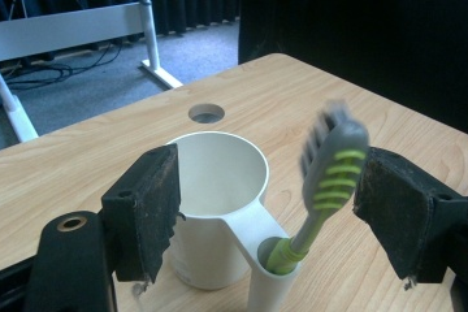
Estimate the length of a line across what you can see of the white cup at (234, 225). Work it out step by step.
Real size ≈ 11.0 cm
Edges: (233, 135), (236, 281)
Size in pixels = √((236 − 233)² + (281 − 135)²) = 146 px
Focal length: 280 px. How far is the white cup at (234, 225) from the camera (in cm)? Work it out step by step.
Depth = focal length × real size ÷ size in pixels = 280 × 11.0 ÷ 146 = 21.1 cm
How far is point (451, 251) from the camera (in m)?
0.069
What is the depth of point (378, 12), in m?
1.090
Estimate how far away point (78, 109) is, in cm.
146.7
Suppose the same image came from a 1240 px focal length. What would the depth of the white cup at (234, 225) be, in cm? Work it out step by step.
Depth = focal length × real size ÷ size in pixels = 1240 × 11.0 ÷ 146 = 93.4 cm
